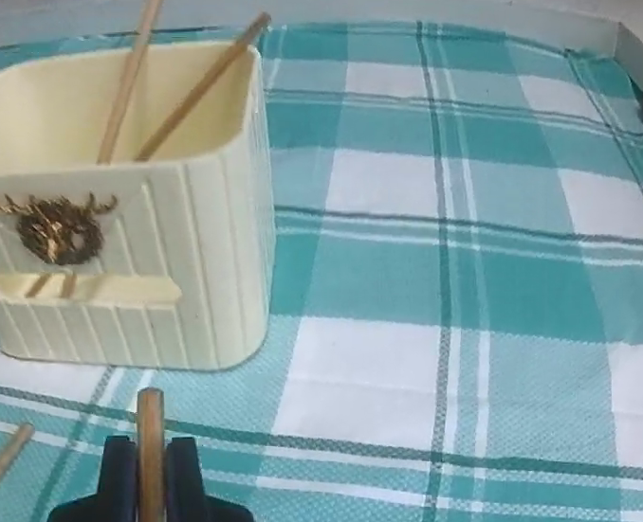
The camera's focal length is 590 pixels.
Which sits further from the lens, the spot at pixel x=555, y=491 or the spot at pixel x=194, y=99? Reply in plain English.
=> From the camera's viewpoint, the farther of the spot at pixel x=194, y=99 and the spot at pixel x=555, y=491 is the spot at pixel x=194, y=99.
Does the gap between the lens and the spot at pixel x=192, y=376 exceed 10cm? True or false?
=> True.
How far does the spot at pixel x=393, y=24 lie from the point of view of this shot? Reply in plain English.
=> The spot at pixel x=393, y=24 has a depth from the camera of 60.2cm.
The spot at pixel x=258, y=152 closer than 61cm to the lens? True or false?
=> True.
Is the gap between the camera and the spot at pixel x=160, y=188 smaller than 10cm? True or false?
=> False.
